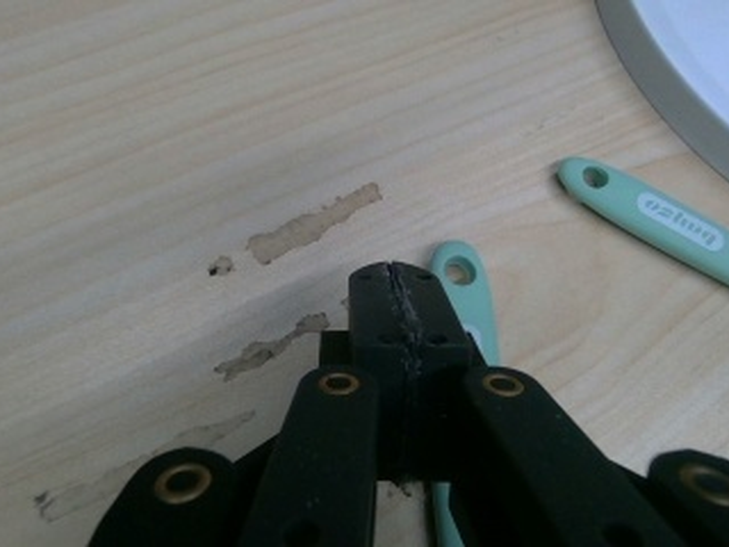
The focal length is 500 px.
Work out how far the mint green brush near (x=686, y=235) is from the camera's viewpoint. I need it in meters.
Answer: 0.133 meters.
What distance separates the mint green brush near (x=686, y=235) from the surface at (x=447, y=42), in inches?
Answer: 3.5 inches.
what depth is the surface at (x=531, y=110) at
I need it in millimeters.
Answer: 151 millimeters.
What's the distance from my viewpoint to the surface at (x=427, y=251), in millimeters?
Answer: 131 millimeters.
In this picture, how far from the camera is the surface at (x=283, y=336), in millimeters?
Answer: 119 millimeters.
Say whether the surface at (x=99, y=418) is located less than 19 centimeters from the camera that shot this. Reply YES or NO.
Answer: YES.
